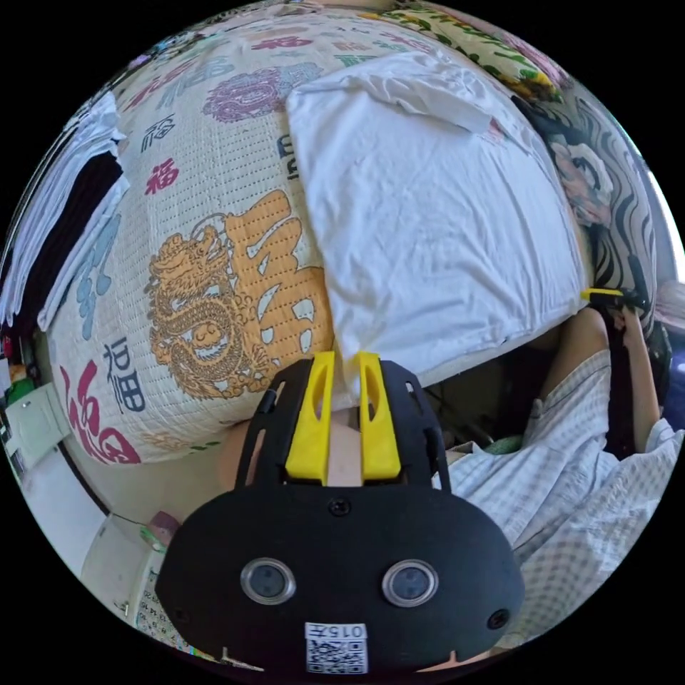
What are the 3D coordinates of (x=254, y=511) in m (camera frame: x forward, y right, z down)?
(0.042, -0.026, 0.046)

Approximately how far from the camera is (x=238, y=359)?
0.151 metres

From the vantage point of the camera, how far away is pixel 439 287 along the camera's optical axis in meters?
0.168

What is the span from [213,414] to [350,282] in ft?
0.572

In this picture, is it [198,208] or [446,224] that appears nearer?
[198,208]

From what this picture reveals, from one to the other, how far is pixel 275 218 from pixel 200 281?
8.1 cm

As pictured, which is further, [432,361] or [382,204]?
[432,361]

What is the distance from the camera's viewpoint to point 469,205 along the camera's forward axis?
0.514 feet

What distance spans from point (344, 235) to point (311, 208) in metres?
0.036

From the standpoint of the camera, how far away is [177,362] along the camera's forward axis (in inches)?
5.43

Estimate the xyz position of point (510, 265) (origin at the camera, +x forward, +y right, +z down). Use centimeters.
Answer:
(18.0, 19.6, -10.1)

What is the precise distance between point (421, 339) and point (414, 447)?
127 millimetres

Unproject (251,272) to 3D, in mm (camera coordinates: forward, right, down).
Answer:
(142, -76, -62)

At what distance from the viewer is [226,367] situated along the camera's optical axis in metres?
0.150

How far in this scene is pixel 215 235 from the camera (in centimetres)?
12.9

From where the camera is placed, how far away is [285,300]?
15.1cm

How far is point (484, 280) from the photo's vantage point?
0.574ft

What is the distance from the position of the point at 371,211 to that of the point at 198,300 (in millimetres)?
162

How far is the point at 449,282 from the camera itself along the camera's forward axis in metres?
0.168

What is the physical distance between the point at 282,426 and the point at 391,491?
4.7 cm
